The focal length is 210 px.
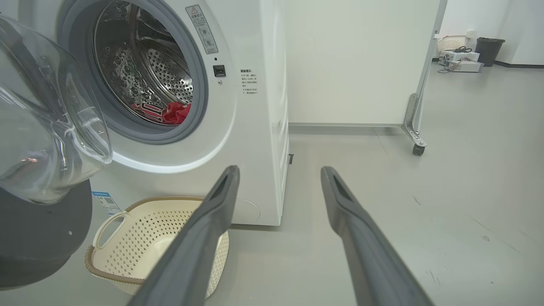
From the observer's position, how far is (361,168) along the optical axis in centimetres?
80.2

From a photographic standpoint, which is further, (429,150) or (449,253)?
(429,150)

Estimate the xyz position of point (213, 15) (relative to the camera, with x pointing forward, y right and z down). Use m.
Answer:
(0.318, -0.091, -0.241)

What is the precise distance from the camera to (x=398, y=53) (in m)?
0.818

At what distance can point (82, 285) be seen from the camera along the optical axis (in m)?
0.514

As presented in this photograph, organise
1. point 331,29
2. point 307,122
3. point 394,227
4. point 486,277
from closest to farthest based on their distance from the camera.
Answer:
point 486,277, point 394,227, point 331,29, point 307,122

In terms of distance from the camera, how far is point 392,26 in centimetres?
76.9

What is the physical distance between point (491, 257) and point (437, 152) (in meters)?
0.465

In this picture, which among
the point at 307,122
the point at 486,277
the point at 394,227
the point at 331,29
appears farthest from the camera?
the point at 307,122

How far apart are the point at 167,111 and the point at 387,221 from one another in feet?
2.166

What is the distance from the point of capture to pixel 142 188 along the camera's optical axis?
0.551m

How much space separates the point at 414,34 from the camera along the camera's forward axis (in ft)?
2.550

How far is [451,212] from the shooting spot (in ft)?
1.790

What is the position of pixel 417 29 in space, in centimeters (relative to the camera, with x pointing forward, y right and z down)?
(76.9, 55.7, -53.7)

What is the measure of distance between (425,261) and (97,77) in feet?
2.832

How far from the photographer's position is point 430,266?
0.446m

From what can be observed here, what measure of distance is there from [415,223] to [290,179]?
1.415ft

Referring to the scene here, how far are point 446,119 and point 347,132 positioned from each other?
1.536 ft

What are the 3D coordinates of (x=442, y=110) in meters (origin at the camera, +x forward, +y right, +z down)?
(1.079, 0.904, -0.317)

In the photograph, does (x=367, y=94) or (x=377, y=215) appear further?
(x=367, y=94)

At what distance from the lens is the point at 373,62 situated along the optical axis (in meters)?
0.844

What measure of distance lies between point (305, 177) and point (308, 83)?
16.28 inches

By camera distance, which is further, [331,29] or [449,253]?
[331,29]
